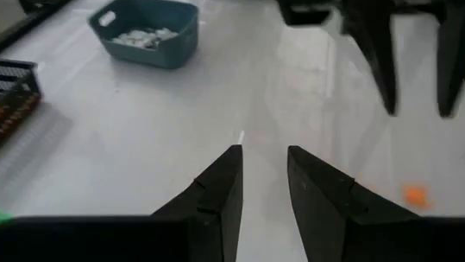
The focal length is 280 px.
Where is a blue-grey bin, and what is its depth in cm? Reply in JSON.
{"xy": [135, 12], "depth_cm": 46.5}
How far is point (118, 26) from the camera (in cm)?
45.4
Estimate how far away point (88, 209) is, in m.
0.27
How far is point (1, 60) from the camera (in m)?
0.35
